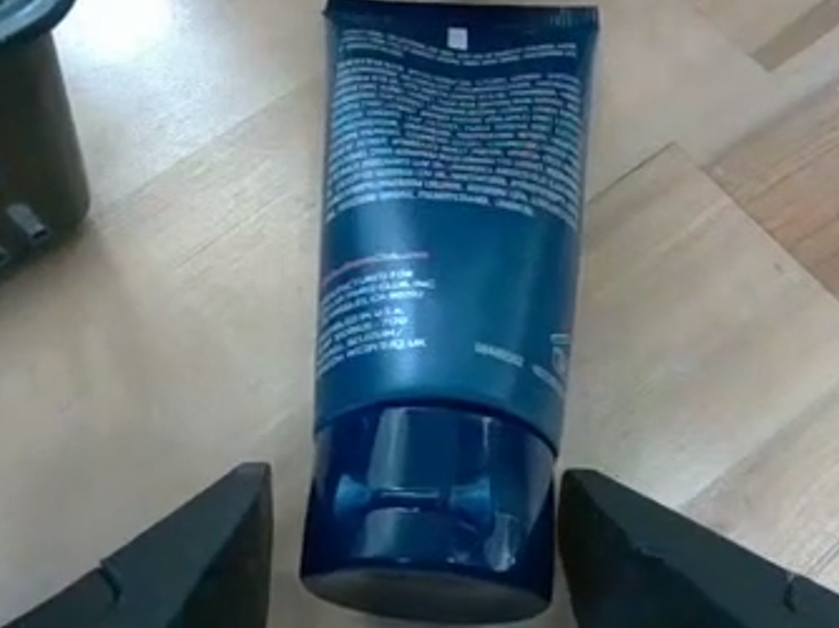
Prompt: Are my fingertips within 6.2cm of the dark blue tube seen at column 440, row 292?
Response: yes

